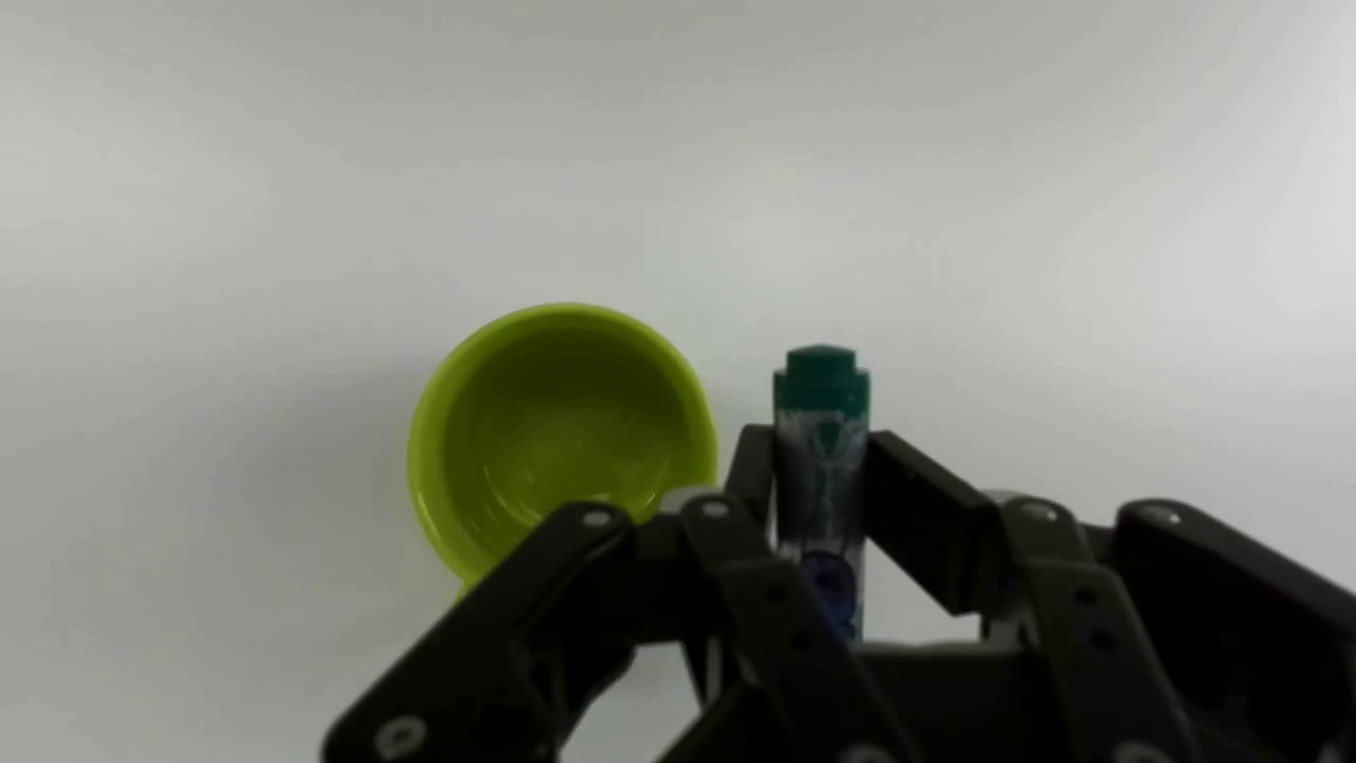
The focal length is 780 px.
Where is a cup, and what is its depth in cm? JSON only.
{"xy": [560, 412], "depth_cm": 30.2}
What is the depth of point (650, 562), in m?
0.114
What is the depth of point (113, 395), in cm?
29.2
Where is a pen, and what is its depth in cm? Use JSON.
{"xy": [824, 395], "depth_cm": 15.2}
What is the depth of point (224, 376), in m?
0.296
